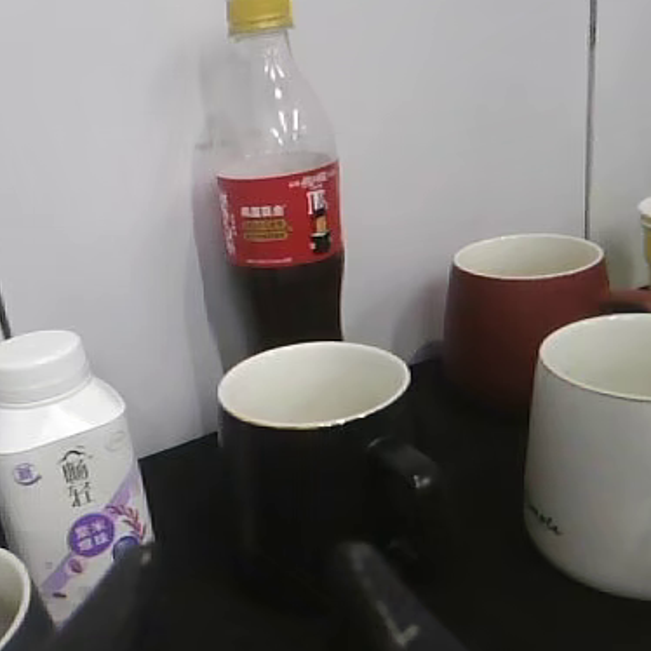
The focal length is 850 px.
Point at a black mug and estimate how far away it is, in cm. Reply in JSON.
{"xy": [324, 467], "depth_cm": 32.8}
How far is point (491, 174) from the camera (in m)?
0.553
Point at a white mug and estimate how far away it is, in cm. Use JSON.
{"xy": [650, 505], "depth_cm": 31.6}
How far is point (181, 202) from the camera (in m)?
0.466
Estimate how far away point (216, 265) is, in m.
0.485
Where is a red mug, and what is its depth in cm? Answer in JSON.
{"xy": [519, 288], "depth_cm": 45.2}
